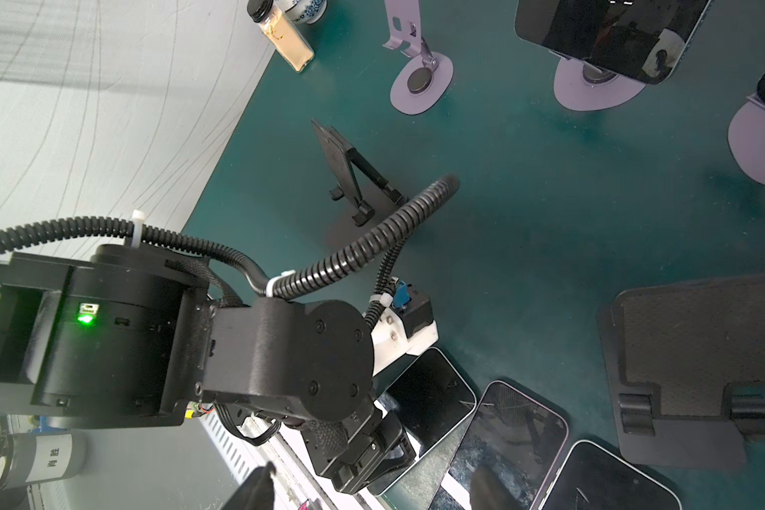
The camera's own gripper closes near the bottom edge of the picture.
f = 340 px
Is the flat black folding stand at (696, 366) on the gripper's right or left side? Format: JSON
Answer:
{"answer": "right"}
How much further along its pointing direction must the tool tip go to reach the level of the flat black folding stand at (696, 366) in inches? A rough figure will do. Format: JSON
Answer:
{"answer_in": 3}
